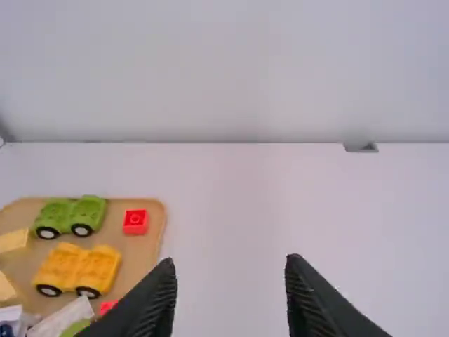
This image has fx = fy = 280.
If the camera image were mistakenly flipped horizontally, would the small red block located at (136,217) appear to the right or left of the gripper? -> right
If the gripper were directly over the small red block located at (136,217) but should be over the pale yellow block located at (15,240), which way should it shift to correct the error, right or left? -> left
